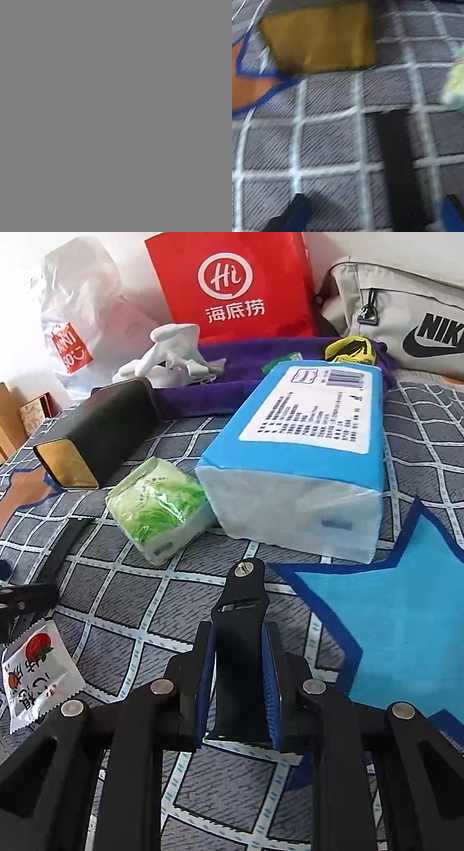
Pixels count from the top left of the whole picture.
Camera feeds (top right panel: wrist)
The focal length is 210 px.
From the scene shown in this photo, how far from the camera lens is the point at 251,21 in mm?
235

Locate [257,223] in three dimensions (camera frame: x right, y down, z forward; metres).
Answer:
(-0.059, 0.064, 0.113)

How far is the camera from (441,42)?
0.17 meters

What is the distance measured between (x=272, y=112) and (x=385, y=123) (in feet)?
0.27

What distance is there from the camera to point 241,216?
116 millimetres

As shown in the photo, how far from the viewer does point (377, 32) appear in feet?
0.61

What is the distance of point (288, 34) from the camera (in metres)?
0.13

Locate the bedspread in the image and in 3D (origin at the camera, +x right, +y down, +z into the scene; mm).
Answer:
(274,164), at (-48, 30, 130)

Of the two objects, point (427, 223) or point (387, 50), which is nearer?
point (427, 223)

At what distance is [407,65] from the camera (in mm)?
160

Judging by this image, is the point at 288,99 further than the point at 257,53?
No

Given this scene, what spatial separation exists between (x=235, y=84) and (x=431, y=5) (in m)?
0.22

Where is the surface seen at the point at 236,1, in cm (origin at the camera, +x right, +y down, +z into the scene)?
(-18.9, -19.4, 28.4)

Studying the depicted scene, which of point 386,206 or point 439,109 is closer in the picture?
point 386,206

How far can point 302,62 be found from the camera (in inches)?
6.20

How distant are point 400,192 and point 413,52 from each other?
11.4cm

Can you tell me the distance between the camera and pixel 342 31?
0.13m

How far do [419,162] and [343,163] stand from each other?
4.6 centimetres
